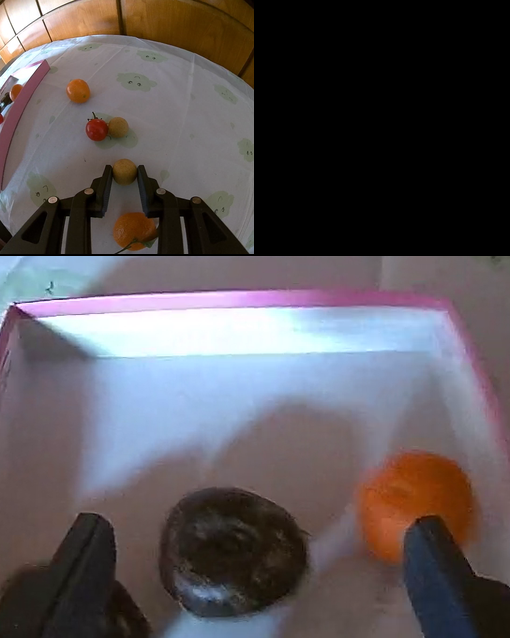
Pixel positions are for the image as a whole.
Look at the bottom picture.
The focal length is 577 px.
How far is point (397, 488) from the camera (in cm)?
17.1
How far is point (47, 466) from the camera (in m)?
0.202
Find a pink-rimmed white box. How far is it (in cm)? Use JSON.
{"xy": [225, 305], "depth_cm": 23.1}
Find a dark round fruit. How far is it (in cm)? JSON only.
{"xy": [235, 552], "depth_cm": 16.1}
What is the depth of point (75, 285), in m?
0.271
